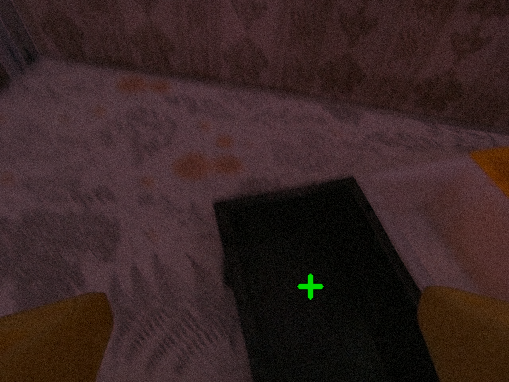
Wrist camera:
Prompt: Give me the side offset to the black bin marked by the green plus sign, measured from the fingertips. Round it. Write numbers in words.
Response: right: two inches

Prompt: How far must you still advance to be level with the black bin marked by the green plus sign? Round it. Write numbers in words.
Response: six inches

